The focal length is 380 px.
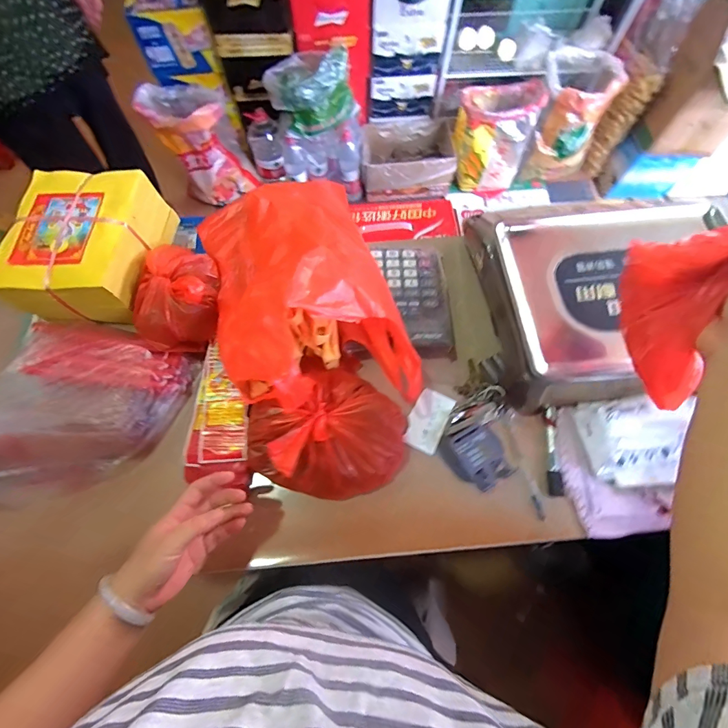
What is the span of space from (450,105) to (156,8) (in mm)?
1259

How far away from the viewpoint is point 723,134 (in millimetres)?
1453

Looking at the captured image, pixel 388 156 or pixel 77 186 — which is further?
pixel 388 156

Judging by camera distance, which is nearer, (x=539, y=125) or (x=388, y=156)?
(x=539, y=125)

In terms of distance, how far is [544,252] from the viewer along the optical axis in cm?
52.0

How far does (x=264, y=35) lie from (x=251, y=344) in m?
1.475

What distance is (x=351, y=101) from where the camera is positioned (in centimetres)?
144.1

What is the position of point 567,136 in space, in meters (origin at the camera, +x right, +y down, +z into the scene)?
(0.833, -0.934, 1.537)

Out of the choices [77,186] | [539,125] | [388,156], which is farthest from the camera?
[388,156]

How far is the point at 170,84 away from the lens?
4.704 ft

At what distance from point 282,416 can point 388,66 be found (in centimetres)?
159.0

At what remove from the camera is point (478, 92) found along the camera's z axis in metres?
1.512

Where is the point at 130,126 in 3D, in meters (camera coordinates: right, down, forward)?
(-0.795, -0.808, 1.275)

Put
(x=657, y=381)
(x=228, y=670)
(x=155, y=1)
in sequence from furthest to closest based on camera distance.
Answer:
(x=155, y=1) → (x=657, y=381) → (x=228, y=670)

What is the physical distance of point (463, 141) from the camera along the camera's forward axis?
1.568 metres

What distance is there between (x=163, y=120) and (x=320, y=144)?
572 mm

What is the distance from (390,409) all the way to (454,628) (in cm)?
98.9

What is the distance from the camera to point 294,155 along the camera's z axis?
4.989ft

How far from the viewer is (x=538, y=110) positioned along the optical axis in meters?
1.419

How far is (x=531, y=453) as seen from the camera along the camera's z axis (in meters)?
0.532

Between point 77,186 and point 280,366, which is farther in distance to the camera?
point 77,186

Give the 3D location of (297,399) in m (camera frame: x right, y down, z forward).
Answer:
(-0.072, 0.038, 0.408)

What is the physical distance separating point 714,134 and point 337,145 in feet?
4.782
